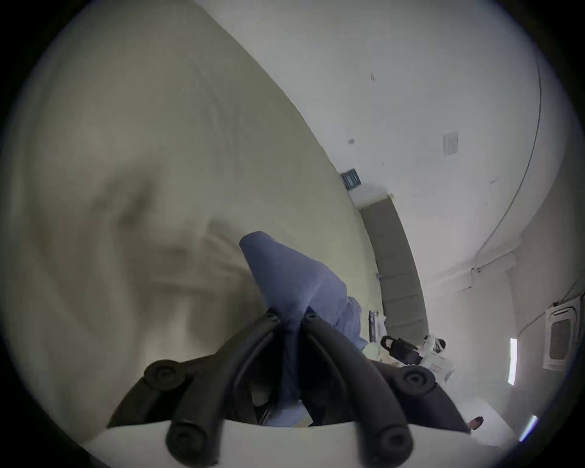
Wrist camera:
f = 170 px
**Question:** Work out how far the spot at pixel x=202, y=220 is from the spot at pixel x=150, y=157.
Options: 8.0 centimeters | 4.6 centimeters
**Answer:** 8.0 centimeters

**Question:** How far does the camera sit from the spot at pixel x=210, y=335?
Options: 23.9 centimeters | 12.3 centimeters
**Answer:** 12.3 centimeters

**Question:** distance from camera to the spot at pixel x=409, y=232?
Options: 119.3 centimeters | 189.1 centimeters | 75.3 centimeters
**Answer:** 189.1 centimeters

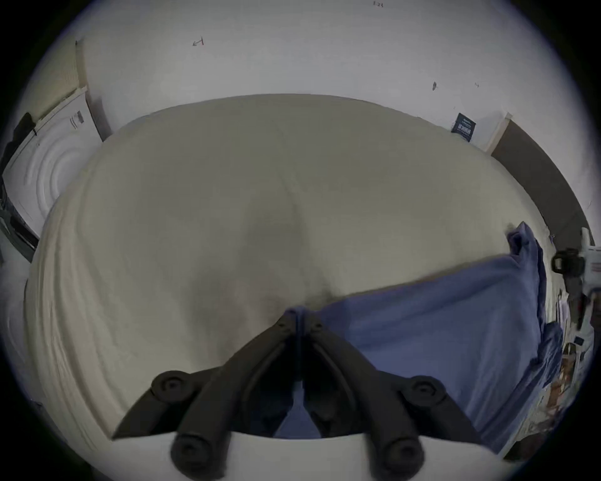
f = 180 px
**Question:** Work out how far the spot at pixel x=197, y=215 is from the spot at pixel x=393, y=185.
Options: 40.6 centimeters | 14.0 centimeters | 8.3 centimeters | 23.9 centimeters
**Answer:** 23.9 centimeters

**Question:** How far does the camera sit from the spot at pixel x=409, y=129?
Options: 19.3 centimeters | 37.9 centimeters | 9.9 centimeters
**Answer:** 37.9 centimeters

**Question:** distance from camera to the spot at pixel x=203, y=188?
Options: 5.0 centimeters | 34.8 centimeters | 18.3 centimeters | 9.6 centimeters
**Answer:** 18.3 centimeters

